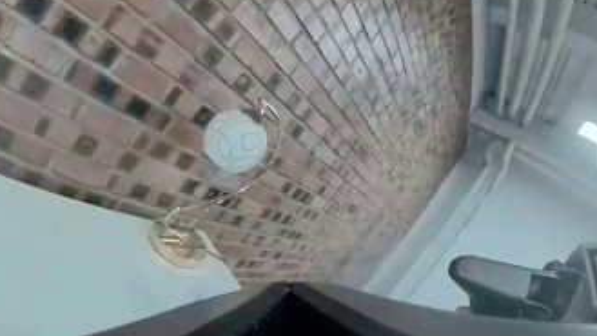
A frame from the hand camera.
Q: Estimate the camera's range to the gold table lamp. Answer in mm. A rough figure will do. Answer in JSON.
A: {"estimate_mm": 595}
